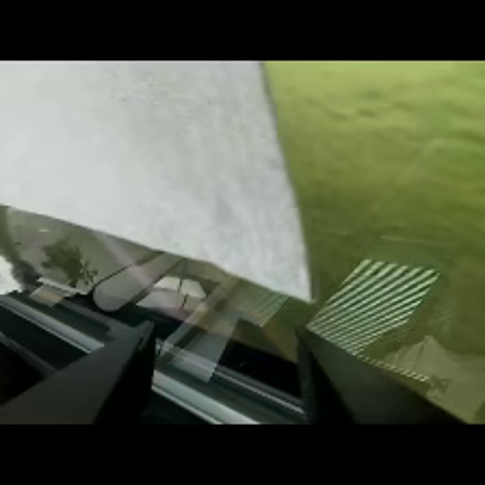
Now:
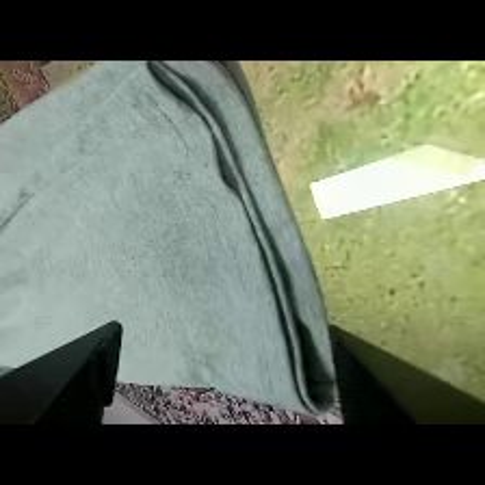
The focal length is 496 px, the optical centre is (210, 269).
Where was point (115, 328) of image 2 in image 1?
on the gripper
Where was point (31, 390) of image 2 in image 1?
on the gripper
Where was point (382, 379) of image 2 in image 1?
on the gripper
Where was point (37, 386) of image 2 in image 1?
on the gripper
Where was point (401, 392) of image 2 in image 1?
on the gripper
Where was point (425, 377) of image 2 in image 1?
on the gripper
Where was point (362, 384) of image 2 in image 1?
on the gripper
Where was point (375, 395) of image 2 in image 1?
on the gripper
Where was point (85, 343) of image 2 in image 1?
on the gripper
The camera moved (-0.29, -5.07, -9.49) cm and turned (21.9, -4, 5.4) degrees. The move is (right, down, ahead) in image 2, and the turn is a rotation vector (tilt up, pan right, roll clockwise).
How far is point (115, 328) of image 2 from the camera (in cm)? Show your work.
In image 1: it moves with the camera, so can't triangulate
Depth by eye: about 15.9 cm
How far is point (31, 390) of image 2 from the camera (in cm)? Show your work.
In image 1: it moves with the camera, so can't triangulate
Depth by eye: about 11.1 cm
